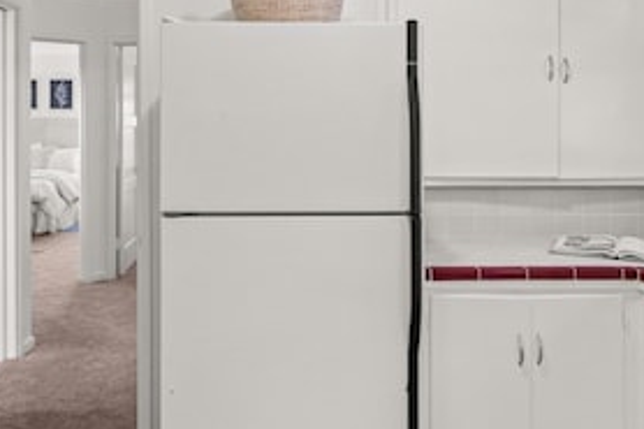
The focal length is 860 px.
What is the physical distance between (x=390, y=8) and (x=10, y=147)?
2438 mm

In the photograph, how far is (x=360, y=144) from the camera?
240 cm

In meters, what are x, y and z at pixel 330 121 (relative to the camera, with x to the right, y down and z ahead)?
(0.02, -0.26, 2.39)

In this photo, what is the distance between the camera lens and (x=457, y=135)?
3.19 meters

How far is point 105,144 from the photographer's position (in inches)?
276

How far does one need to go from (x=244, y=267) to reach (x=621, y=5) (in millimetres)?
1787

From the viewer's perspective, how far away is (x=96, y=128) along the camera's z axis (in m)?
6.98

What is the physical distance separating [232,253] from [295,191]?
248mm

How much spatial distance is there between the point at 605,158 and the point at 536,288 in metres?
0.79

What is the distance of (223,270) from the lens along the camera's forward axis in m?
2.41

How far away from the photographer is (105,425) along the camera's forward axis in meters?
3.74

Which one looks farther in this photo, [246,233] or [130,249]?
[130,249]

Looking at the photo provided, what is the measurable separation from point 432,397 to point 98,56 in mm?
5095

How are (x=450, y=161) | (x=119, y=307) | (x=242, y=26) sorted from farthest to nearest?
(x=119, y=307)
(x=450, y=161)
(x=242, y=26)

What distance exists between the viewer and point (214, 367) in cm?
243

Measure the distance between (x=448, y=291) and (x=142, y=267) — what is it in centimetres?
121

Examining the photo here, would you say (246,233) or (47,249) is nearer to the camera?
(246,233)

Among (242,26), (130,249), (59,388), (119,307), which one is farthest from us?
(130,249)

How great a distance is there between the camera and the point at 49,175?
9959 mm

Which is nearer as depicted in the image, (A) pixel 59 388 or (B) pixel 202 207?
(B) pixel 202 207

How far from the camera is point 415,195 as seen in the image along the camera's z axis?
240cm

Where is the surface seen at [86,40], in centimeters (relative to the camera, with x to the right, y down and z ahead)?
(-190, -141, 687)

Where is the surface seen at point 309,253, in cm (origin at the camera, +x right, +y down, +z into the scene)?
(-4, 11, 242)
